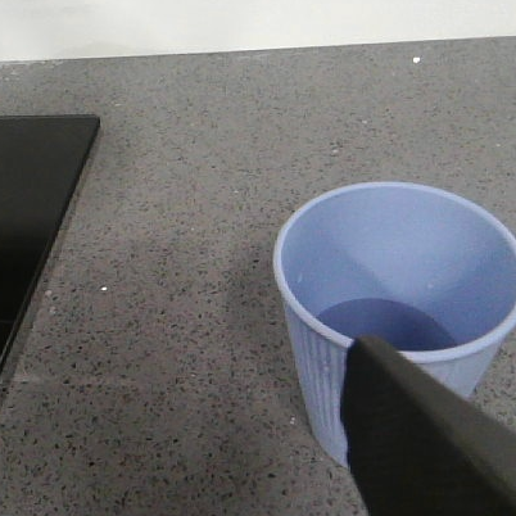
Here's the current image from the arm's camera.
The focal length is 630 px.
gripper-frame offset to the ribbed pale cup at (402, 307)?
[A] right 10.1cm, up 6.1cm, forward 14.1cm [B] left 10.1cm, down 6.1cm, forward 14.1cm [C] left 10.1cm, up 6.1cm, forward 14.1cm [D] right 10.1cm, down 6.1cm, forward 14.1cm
D
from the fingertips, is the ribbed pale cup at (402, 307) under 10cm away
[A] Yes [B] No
B
